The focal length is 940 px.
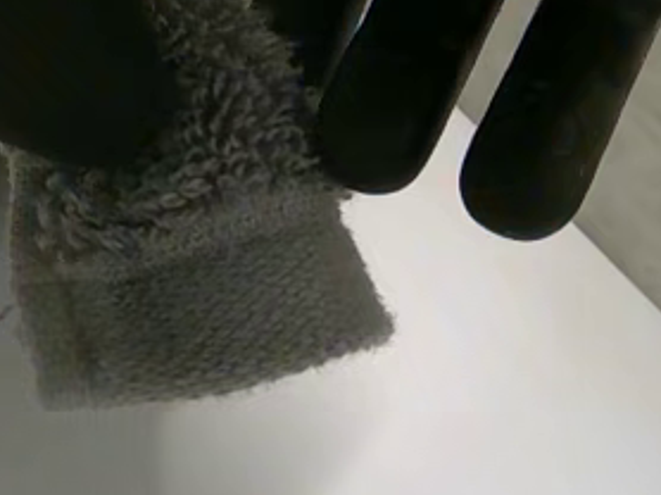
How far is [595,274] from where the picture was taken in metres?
0.58

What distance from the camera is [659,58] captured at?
59.7cm

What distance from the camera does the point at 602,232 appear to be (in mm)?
634

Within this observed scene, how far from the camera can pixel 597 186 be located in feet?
2.07

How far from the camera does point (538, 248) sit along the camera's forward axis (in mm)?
561

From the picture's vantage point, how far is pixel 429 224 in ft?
1.61
